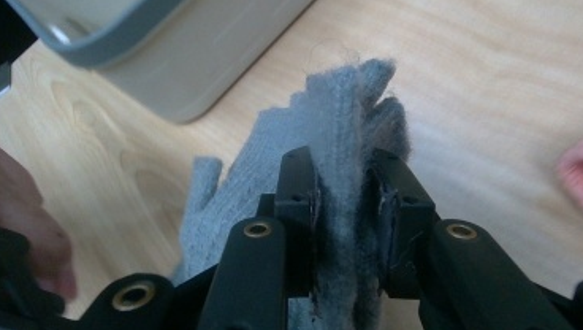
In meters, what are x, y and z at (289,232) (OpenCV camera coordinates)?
(0.000, 0.015, 0.076)

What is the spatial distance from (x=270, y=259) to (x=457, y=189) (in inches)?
5.24

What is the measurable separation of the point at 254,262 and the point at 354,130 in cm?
4.8

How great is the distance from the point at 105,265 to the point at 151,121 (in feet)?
0.35

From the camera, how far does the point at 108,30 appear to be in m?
0.17

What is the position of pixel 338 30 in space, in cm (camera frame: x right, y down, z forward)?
(3.3, -9.4, 24.0)

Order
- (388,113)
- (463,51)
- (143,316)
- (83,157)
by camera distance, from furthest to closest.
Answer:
(83,157) → (463,51) → (388,113) → (143,316)

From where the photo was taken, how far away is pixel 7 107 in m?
0.36

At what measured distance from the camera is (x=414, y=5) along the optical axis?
226mm

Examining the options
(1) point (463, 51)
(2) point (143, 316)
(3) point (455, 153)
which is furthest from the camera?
(1) point (463, 51)

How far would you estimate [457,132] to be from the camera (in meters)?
0.18

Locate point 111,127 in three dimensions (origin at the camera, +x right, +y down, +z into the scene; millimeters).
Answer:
(-145, -30, 283)

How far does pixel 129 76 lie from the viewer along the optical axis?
0.20 m

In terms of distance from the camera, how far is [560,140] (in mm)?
157

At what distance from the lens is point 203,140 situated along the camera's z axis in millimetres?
240

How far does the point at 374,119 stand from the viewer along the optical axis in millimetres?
110

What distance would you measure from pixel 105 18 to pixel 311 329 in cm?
35.4

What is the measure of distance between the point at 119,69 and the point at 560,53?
0.24 m

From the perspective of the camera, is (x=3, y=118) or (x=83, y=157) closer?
(x=83, y=157)

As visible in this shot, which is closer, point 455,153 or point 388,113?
point 388,113

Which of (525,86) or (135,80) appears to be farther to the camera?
(135,80)

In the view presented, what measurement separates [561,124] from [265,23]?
0.18m

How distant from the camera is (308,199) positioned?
0.08 m
